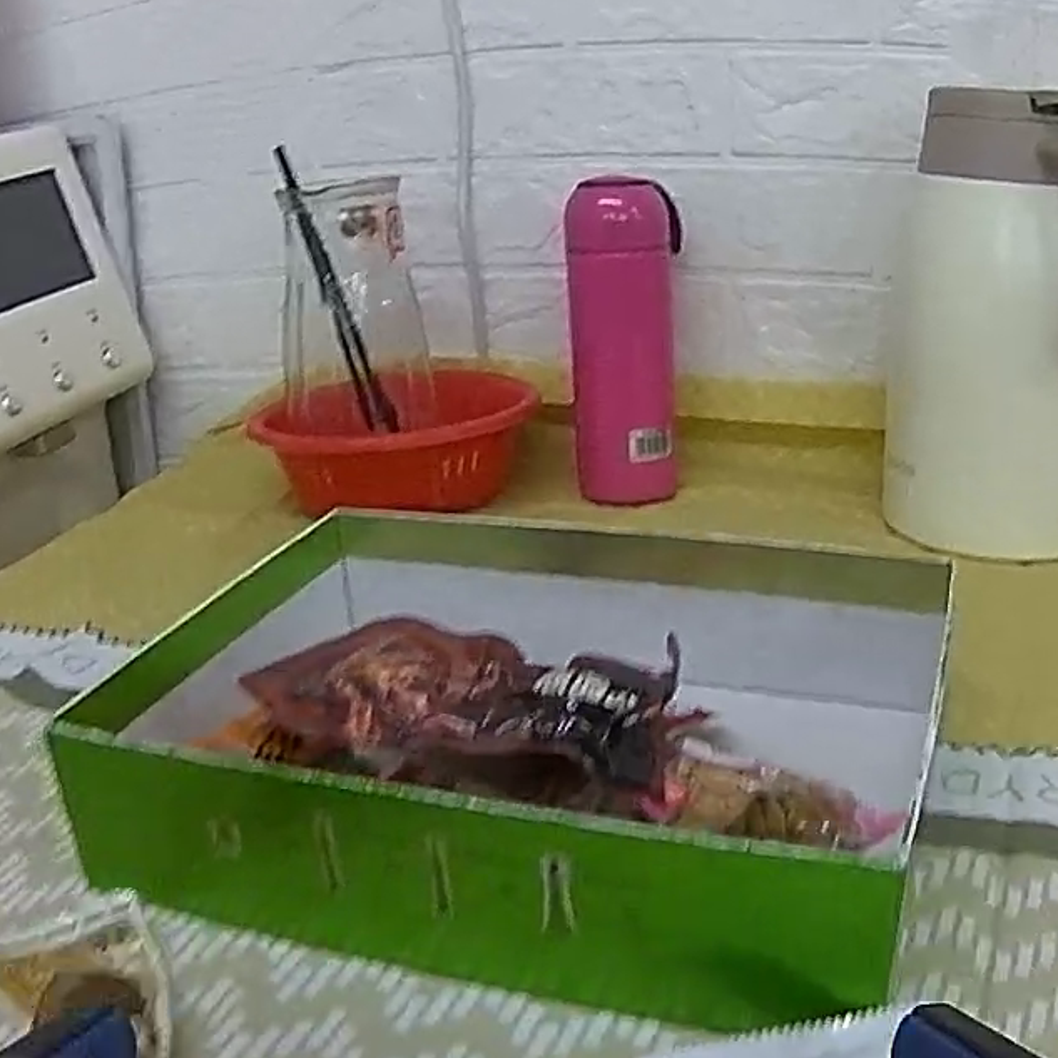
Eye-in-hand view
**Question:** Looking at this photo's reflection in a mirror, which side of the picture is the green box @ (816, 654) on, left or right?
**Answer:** left

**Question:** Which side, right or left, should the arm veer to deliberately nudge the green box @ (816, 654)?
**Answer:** right

